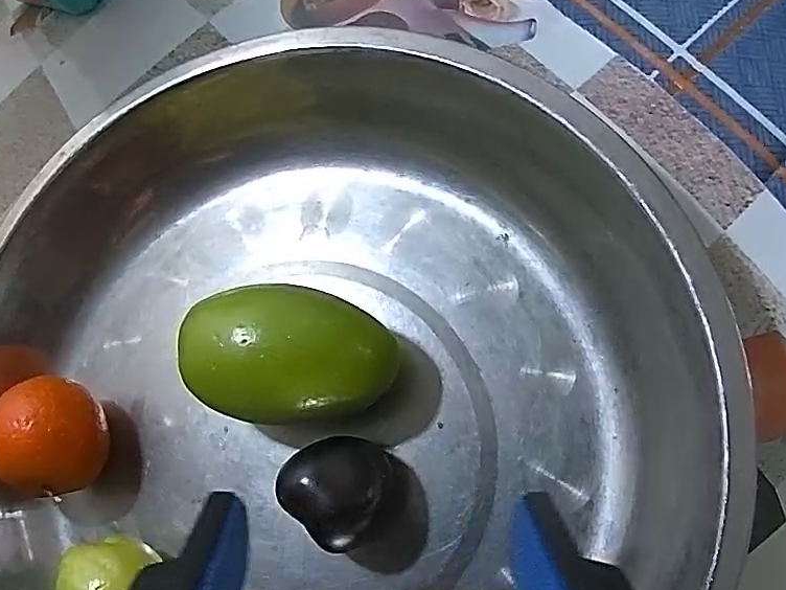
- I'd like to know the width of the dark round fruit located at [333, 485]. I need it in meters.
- around 0.028 m
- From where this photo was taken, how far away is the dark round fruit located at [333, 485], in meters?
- around 0.153 m
